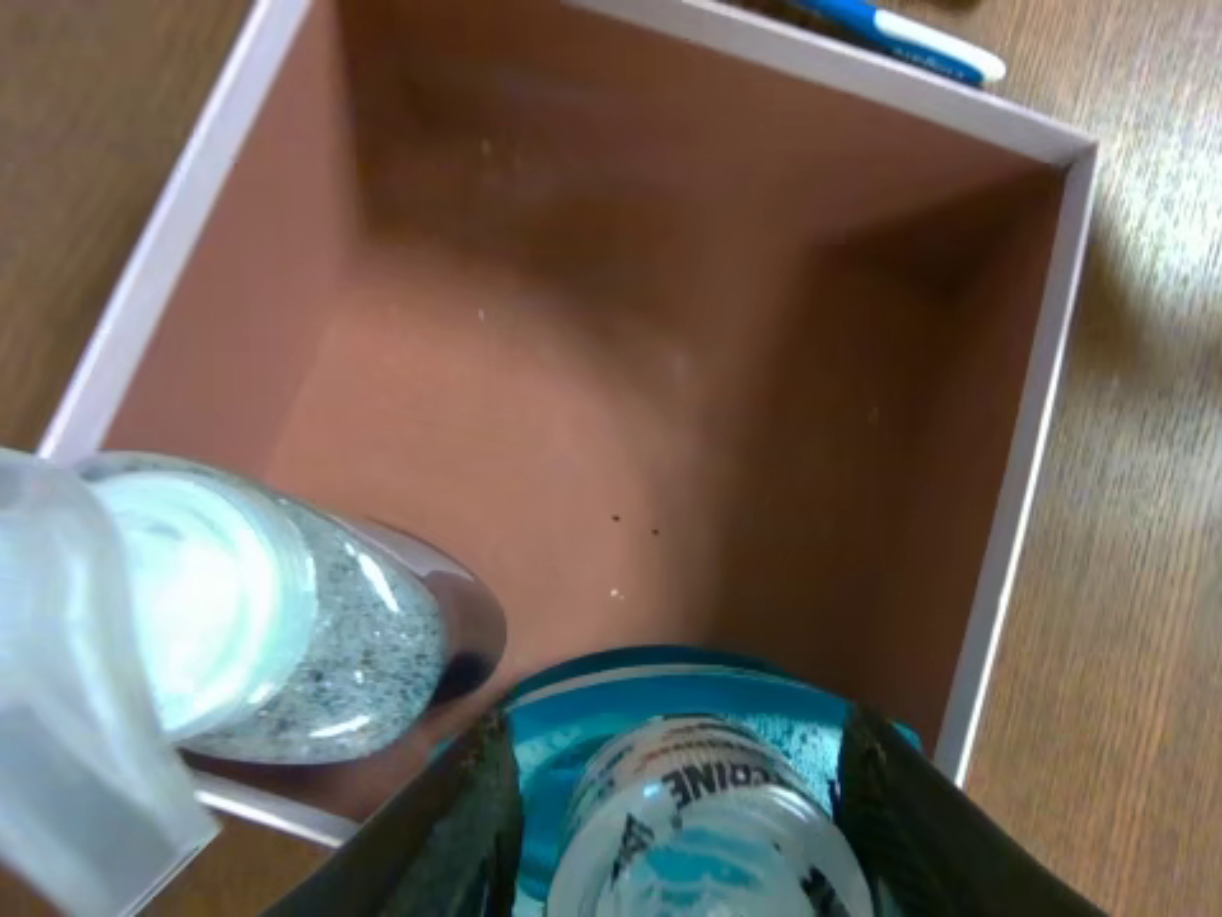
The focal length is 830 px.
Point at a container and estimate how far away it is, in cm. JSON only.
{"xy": [594, 291], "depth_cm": 27.2}
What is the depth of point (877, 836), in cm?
7.6
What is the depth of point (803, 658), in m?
0.255
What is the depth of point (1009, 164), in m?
0.200
